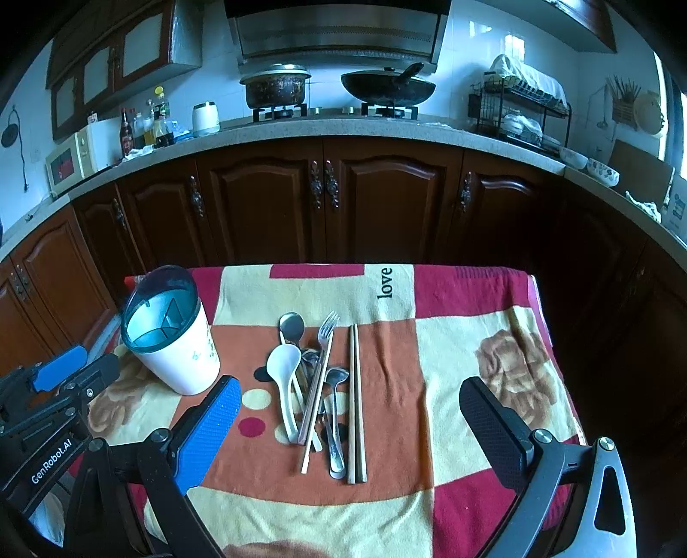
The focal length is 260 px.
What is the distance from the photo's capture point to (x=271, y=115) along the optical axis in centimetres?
75.9

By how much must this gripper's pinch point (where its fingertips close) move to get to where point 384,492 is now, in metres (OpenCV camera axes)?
(0.039, 0.163, 0.099)

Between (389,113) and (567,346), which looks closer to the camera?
(567,346)

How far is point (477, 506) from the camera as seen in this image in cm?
20.1

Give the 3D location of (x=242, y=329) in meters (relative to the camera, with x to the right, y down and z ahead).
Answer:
(-0.168, 0.039, 0.408)

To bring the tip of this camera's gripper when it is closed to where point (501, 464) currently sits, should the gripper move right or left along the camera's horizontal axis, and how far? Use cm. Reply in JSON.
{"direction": "right", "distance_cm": 5.1}

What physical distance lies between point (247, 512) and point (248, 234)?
78.4cm

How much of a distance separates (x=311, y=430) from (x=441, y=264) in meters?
0.74

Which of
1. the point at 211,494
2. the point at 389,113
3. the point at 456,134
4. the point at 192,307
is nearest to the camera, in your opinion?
the point at 211,494

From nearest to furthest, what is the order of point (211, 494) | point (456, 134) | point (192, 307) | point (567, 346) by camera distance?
point (211, 494)
point (192, 307)
point (567, 346)
point (456, 134)

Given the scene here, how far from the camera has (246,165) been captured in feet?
2.13

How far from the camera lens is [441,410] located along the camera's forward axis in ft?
0.99

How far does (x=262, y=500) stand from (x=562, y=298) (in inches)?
35.99

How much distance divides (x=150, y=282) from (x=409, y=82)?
33.05 inches

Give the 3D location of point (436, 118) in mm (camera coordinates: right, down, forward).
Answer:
(413, -860, 946)

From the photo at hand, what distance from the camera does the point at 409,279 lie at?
43.5 cm

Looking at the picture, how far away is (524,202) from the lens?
2.229ft

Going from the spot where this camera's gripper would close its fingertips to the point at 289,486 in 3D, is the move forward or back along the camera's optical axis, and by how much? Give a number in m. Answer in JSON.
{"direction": "forward", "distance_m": 0.104}

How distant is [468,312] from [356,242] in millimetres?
491

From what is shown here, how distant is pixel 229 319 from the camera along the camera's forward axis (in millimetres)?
416

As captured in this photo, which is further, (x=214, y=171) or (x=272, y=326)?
(x=214, y=171)

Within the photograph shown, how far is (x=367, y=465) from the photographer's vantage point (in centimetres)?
25.4

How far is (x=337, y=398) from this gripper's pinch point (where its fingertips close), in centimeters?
20.9

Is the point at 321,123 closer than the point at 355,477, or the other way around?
the point at 355,477

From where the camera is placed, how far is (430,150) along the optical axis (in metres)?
0.61

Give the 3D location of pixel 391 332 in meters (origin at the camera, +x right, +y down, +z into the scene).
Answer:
(0.069, 0.041, 0.400)

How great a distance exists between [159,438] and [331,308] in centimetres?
36.7
